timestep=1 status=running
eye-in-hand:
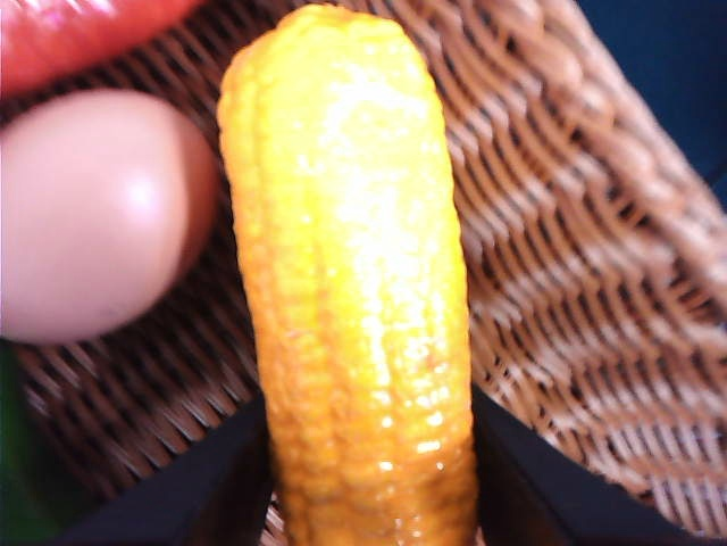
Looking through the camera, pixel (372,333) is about 8.2 cm away.
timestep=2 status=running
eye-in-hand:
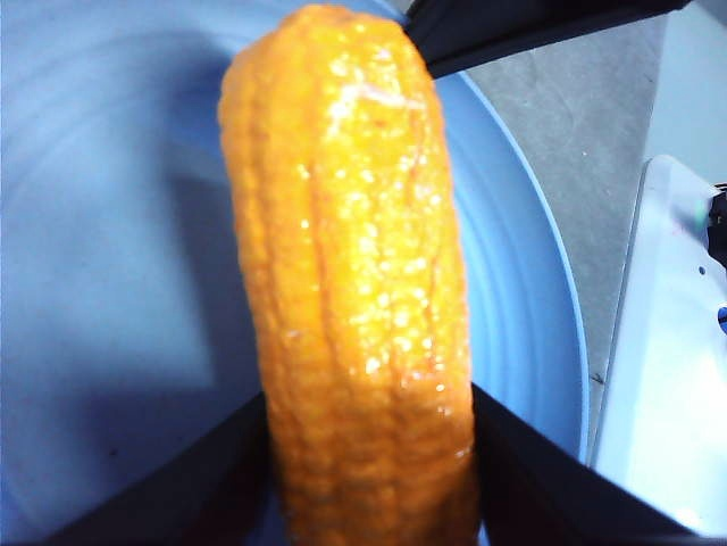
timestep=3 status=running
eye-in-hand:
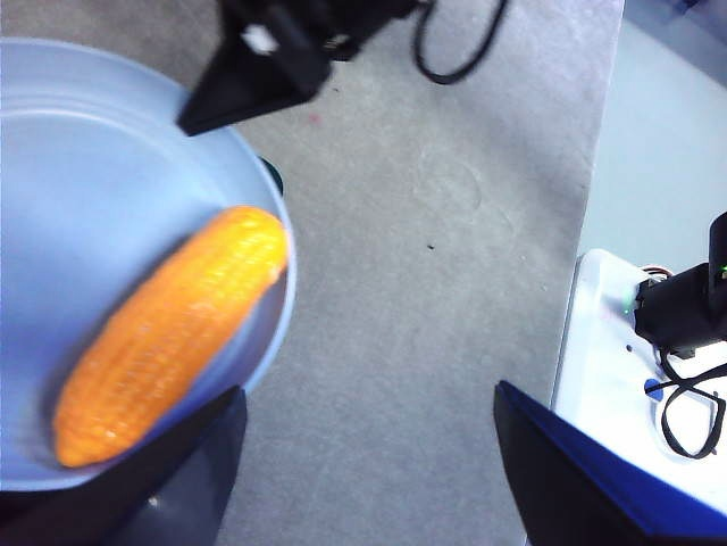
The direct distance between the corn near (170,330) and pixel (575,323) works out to 31.2 cm.
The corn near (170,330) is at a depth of 23.5 cm.
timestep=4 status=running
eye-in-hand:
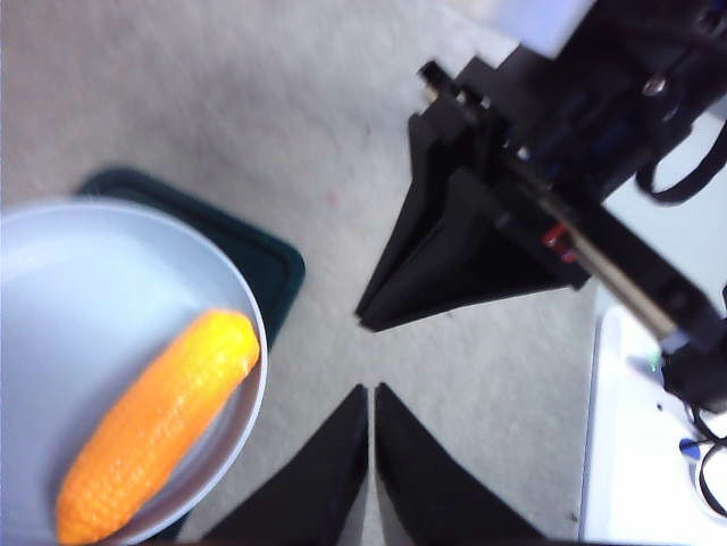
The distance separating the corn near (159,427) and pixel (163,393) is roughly 1.7 cm.
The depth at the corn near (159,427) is 26.8 cm.
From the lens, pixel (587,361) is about 42.6 cm away.
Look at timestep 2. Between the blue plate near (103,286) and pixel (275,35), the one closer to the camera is pixel (275,35).
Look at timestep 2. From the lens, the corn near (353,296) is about 9.4 cm away.
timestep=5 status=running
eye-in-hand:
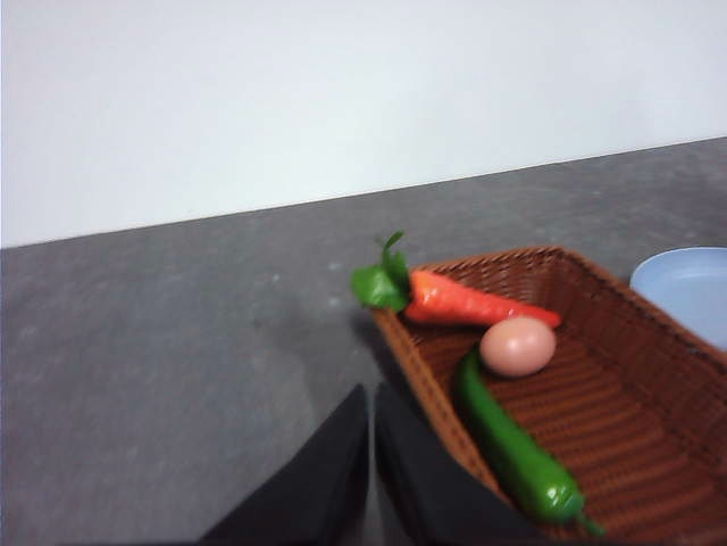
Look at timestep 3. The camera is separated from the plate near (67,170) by 27.2 cm.
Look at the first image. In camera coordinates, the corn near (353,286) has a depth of 8.2 cm.
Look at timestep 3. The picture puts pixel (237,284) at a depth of 25.8 cm.
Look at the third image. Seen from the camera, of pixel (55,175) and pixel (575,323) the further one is pixel (575,323).
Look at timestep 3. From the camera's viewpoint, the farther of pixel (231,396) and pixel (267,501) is pixel (267,501).
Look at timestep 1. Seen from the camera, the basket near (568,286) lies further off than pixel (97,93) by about 2.0 cm.
